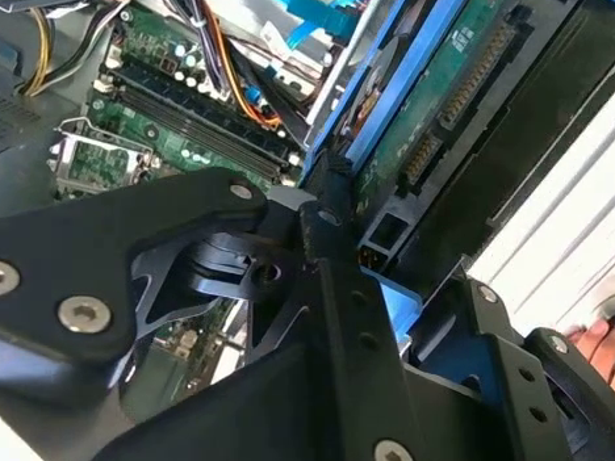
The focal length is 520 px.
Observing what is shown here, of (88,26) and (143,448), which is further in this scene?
(88,26)

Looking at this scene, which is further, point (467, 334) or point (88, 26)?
point (88, 26)

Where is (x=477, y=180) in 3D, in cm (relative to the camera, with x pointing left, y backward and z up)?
(-3.9, -11.8, 1.2)

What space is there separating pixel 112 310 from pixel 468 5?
0.342 feet

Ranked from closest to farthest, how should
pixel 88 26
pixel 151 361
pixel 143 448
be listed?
pixel 143 448 → pixel 88 26 → pixel 151 361

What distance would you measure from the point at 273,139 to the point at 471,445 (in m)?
0.33

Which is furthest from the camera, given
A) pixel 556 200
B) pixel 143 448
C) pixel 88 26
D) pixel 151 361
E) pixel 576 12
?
pixel 151 361

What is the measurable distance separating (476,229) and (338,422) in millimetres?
70

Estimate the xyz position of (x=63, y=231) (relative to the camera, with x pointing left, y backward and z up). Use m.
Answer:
(0.038, -0.083, 0.000)

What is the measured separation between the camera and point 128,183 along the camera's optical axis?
0.42 m

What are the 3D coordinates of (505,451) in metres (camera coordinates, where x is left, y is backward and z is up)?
(-0.030, -0.078, -0.034)

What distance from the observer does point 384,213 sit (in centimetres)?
12.6

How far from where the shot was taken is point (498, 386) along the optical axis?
0.293 feet

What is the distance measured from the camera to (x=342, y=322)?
0.09m

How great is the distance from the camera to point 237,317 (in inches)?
15.50

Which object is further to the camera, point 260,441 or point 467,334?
point 467,334

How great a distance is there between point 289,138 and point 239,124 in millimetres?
38

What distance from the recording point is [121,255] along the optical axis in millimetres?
84

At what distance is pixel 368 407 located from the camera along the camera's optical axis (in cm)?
7.1

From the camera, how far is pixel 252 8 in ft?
1.23

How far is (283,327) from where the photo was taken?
0.10m

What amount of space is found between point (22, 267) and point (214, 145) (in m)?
0.34

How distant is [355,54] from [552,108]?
0.458ft
